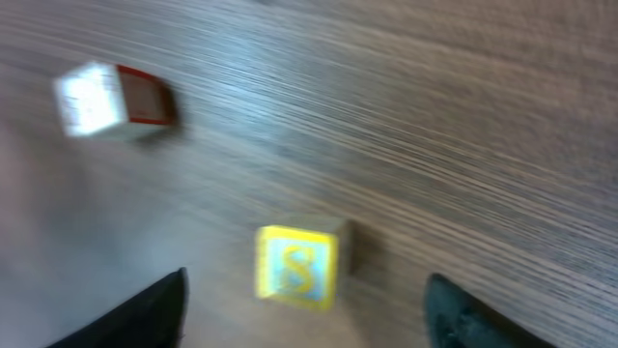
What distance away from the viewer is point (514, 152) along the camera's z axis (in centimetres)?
12.2

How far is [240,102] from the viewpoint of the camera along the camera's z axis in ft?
0.516

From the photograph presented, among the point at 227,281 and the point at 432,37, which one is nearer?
the point at 432,37

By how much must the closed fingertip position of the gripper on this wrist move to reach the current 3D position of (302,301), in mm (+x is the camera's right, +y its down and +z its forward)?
(-1, 15, 27)

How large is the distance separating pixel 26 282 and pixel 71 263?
0.165 feet

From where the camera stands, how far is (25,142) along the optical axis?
0.210m

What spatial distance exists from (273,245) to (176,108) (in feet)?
0.317

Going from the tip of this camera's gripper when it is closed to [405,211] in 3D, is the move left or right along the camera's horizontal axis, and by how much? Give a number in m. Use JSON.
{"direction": "right", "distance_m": 0.043}

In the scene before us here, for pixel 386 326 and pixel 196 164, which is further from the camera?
pixel 196 164

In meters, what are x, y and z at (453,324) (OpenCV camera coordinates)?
(0.037, 0.038, 0.077)

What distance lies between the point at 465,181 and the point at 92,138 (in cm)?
20.8

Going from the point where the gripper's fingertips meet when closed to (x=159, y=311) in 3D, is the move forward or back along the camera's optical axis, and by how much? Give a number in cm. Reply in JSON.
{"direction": "back", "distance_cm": 1.7}

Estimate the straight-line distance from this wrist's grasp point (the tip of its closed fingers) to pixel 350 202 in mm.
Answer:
57

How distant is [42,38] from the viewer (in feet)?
0.650

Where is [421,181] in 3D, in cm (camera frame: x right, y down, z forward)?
(4.9, 0.4, 13.3)

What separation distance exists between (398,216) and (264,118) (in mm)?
78

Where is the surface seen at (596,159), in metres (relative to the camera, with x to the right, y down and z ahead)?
(0.106, -0.005, 0.114)

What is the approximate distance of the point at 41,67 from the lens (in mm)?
200

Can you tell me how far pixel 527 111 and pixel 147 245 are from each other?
0.659 ft

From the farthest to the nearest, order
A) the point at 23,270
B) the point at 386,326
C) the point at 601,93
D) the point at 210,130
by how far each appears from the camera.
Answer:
the point at 23,270 > the point at 210,130 > the point at 386,326 > the point at 601,93

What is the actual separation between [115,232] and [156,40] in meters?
0.116

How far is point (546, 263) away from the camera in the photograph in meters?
0.121

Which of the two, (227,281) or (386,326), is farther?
(227,281)

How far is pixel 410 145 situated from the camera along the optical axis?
0.134 meters

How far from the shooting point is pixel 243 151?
15.9 cm

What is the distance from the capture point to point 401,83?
0.435 feet

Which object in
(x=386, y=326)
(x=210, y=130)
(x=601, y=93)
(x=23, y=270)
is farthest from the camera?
(x=23, y=270)
